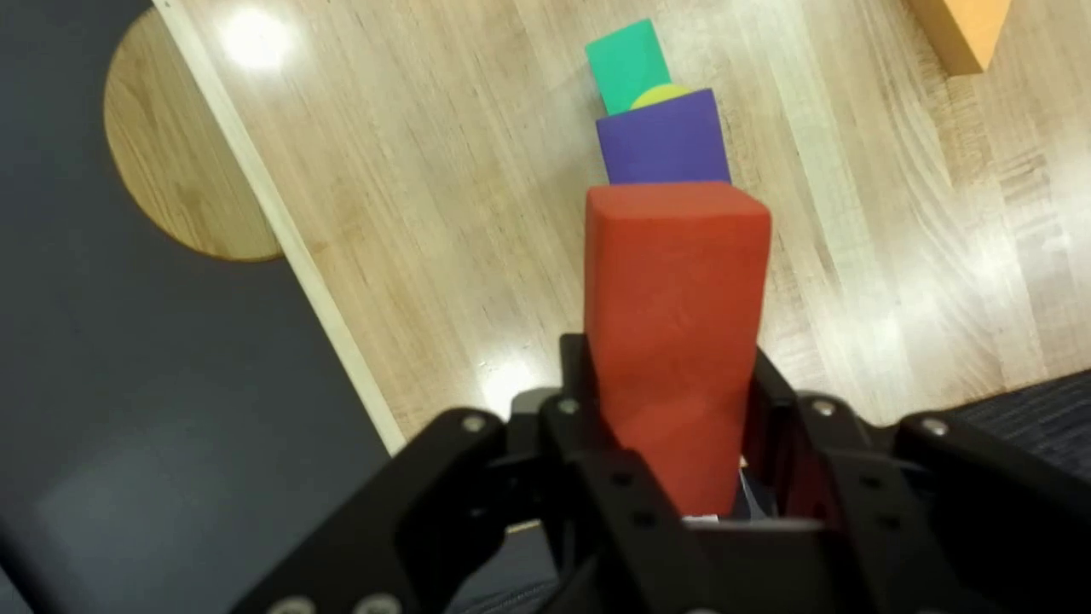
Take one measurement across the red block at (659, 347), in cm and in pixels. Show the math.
Real size: about 3.7 cm
Edge pixels: (589, 345), (755, 350)
Size in pixels = sqrt((755 - 589)^2 + (350 - 345)^2) = 166 px
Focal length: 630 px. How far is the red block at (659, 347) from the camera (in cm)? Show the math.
Distance = focal length * real size / size in pixels = 630 * 3.7 / 166 = 14.0 cm
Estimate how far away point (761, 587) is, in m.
0.083
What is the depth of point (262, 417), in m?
1.731
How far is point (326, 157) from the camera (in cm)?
44.8
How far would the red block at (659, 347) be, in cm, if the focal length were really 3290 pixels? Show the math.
Distance = focal length * real size / size in pixels = 3290 * 3.7 / 166 = 73.3 cm
